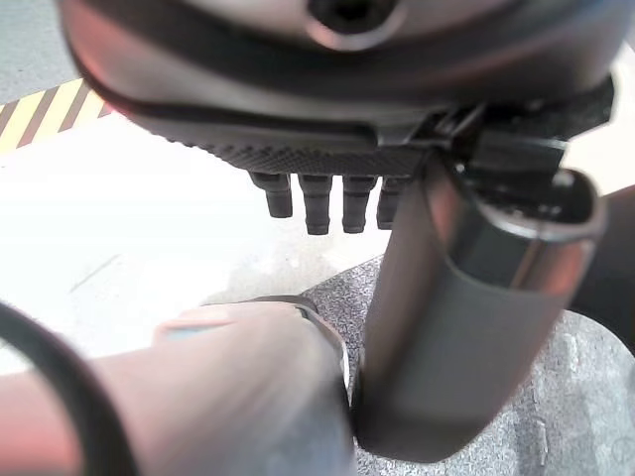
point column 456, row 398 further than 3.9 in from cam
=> No.
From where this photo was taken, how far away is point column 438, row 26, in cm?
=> 4.5 cm.
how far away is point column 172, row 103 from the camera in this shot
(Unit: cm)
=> 6.1 cm.
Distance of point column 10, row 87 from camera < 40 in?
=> Yes.
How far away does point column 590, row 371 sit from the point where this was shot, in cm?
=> 65.5 cm.
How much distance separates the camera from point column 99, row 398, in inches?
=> 3.9 in.
